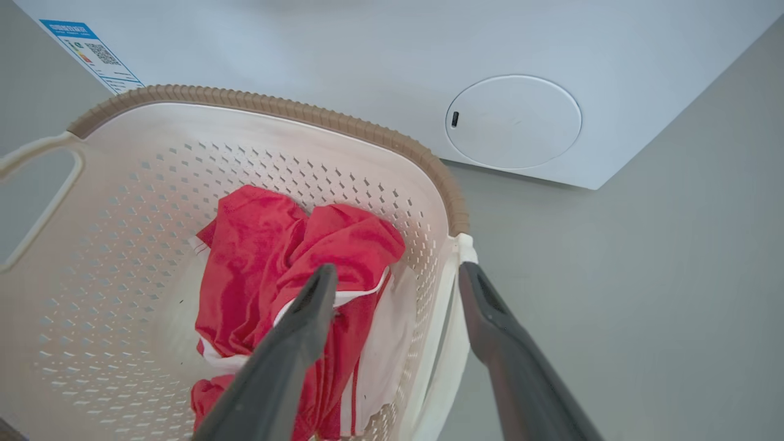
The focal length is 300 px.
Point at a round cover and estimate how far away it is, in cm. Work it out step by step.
Pixel: (513, 122)
Edge pixels: (445, 125), (582, 118)
Size in the image = sqrt((582 - 445)**2 + (125 - 118)**2) = 137 px
Physical size ~ 9.8 cm
Distance from the camera = focal length * physical size / size in the image = 300 * 9.8 / 137 = 21.5 cm
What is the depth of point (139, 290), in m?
0.27
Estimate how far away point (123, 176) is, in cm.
23.0
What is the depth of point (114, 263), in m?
0.25
